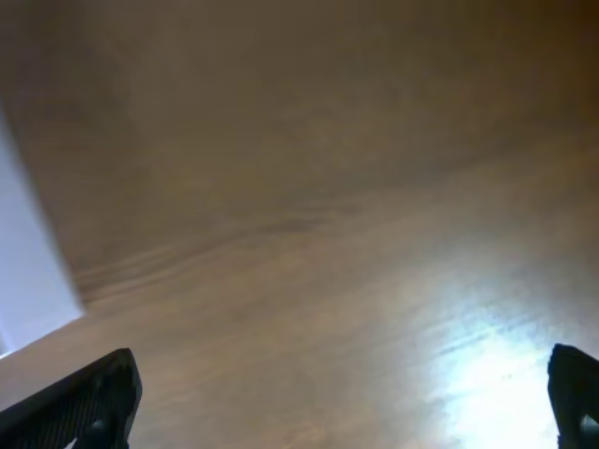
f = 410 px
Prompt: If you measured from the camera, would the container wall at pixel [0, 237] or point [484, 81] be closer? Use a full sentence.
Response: For the container wall at pixel [0, 237] versus point [484, 81], closer to the camera is the container wall at pixel [0, 237].

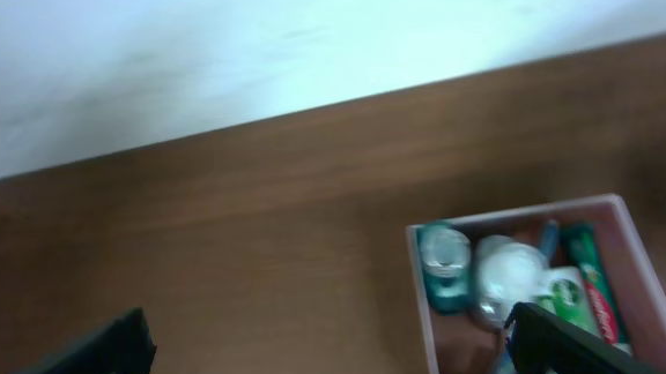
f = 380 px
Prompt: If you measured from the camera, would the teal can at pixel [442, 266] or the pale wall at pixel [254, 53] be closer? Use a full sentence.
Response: For the teal can at pixel [442, 266] versus the pale wall at pixel [254, 53], closer to the camera is the teal can.

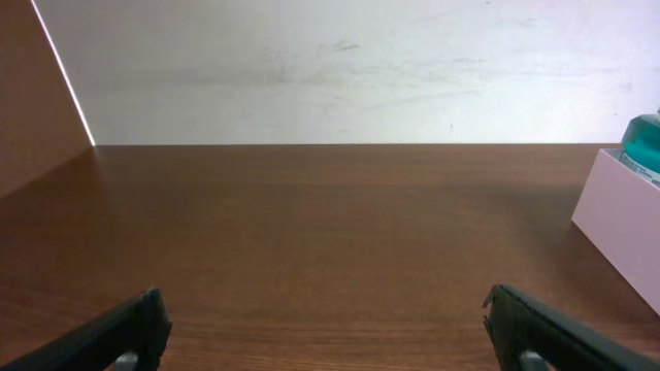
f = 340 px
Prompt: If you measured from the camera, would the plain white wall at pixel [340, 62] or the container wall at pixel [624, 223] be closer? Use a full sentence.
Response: For the plain white wall at pixel [340, 62] versus the container wall at pixel [624, 223], closer to the camera is the container wall.

